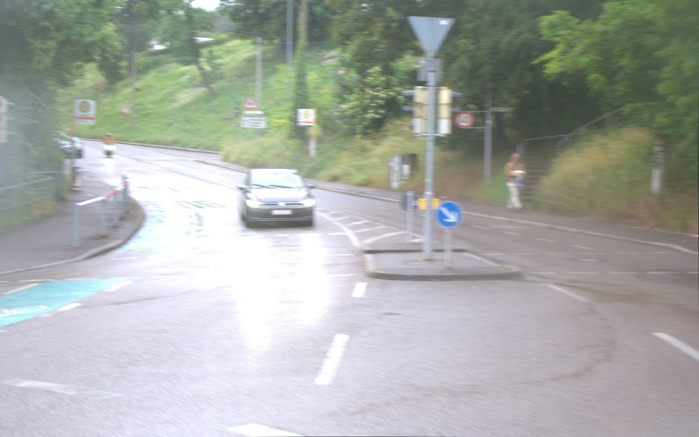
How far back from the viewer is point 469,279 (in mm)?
18441

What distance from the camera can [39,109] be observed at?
38734mm

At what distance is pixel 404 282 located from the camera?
17690mm

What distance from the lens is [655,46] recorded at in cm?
3123

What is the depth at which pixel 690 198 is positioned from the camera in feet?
103

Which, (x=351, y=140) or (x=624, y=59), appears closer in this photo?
(x=624, y=59)

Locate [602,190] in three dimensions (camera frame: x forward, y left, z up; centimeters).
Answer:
(3454, -708, 65)

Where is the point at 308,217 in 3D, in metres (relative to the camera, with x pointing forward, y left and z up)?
(32.47, 1.01, -0.10)

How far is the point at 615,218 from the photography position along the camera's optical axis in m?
33.0

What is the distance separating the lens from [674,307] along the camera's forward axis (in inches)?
588

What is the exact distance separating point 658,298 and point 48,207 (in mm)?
20986

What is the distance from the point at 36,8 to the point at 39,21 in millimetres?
343

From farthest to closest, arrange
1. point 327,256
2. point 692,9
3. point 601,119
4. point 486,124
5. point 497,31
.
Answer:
point 486,124, point 601,119, point 497,31, point 692,9, point 327,256

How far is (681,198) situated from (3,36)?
17.9 m

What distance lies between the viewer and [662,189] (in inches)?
1270

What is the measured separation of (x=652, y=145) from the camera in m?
35.6

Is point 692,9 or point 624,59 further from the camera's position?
point 624,59

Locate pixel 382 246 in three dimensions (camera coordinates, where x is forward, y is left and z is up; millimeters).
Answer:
(24336, -690, -633)

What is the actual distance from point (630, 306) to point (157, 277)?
782cm

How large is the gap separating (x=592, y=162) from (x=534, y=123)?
10178 mm

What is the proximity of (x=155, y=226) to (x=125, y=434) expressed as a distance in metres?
22.9

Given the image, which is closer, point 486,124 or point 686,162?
point 686,162

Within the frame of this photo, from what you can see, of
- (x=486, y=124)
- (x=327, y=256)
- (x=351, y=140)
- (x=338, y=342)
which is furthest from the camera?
(x=351, y=140)
